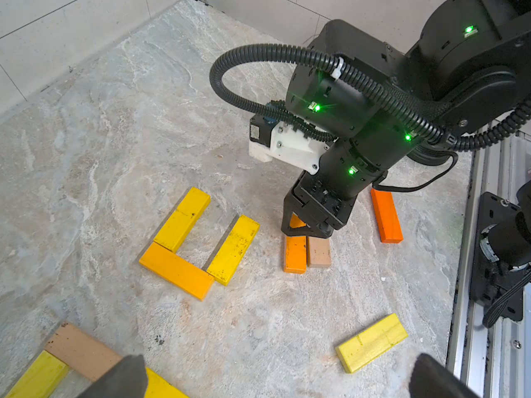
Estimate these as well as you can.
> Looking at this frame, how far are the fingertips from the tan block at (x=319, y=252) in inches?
That's about 11.6 inches.
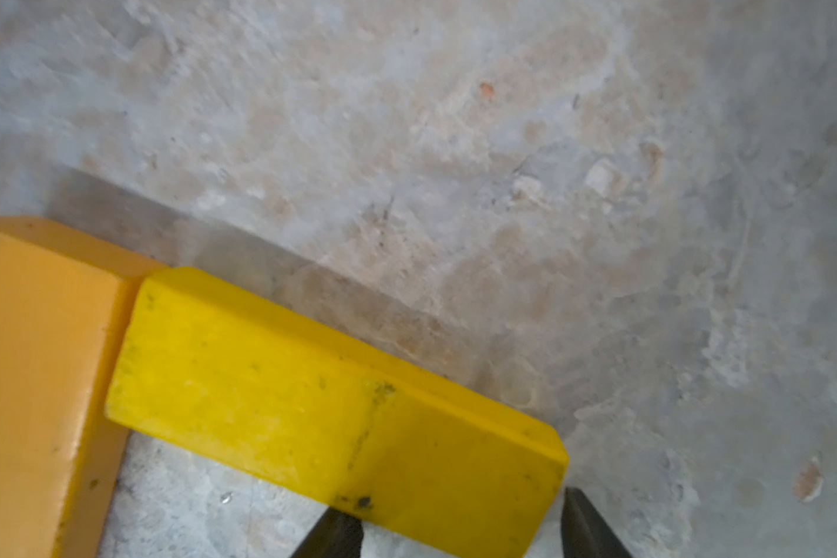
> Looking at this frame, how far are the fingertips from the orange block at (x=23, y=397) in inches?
That's about 3.7 inches.
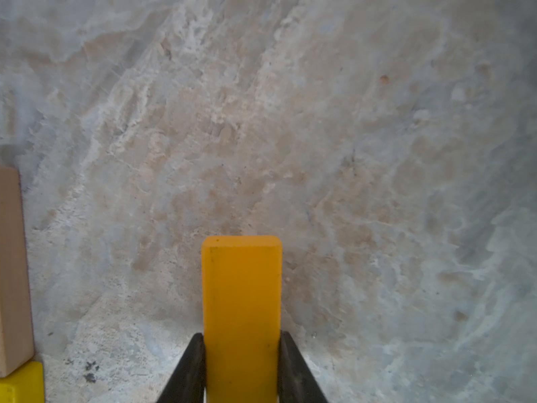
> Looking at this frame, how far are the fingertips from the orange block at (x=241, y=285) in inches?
That's about 1.2 inches.
